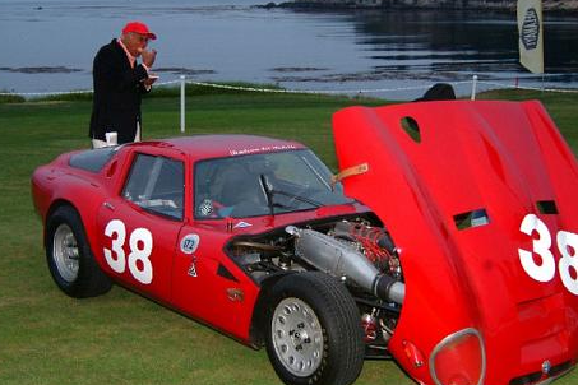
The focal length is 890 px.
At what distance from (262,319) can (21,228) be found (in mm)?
5251

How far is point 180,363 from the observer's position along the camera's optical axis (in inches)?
231

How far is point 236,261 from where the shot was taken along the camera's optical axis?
5627 millimetres

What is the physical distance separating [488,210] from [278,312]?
1.37 meters

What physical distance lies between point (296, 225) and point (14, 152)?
35.8ft

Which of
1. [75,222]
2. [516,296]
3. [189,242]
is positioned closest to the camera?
[516,296]

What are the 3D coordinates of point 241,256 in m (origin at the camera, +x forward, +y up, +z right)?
(5.89, -0.42, -0.31)

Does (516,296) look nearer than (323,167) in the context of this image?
Yes

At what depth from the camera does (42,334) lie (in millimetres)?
6471

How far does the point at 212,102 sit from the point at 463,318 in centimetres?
2325

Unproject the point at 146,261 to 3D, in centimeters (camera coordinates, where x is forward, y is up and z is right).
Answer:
(636, -49, -101)

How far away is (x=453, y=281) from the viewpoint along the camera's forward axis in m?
4.75

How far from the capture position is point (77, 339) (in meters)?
6.36

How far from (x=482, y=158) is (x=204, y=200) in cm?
203

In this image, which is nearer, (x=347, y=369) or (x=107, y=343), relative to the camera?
(x=347, y=369)

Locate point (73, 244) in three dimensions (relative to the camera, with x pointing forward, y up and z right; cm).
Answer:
(740, -43, -177)

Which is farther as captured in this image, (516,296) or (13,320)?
(13,320)

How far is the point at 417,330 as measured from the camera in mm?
4777

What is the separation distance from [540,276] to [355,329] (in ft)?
3.55

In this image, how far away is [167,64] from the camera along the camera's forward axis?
7436 centimetres

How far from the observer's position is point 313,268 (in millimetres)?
5807

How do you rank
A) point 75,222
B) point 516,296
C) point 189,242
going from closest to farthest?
point 516,296, point 189,242, point 75,222

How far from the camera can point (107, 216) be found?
6.86m
